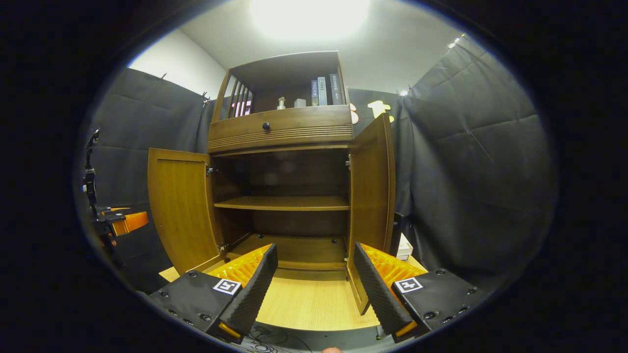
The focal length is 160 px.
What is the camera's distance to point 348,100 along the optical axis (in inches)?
19.89

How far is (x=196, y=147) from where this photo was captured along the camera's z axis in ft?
3.419

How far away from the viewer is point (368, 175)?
11.28 inches

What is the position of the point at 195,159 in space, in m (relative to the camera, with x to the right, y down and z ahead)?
(-0.423, -0.085, 0.433)

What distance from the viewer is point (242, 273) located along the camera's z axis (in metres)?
0.082

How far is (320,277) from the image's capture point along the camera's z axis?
1.793ft

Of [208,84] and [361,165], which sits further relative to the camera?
[208,84]

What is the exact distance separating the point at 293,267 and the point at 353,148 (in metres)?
0.543

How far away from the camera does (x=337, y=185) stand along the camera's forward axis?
2.671 feet

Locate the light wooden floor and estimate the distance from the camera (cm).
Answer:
(309, 299), 39.9 cm

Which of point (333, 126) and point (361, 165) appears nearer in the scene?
point (361, 165)

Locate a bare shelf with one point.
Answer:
(284, 202)

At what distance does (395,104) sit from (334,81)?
2.918 feet

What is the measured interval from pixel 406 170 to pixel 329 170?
28.18 inches

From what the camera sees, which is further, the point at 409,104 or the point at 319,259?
the point at 409,104

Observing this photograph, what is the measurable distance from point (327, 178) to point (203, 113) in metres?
1.363

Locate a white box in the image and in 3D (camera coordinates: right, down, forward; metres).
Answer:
(405,247), at (0.398, 0.339, 0.551)

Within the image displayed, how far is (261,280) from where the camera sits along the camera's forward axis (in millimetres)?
86

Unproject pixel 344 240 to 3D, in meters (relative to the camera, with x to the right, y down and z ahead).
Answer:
(0.155, 0.365, 0.765)

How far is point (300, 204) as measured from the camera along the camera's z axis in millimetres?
538
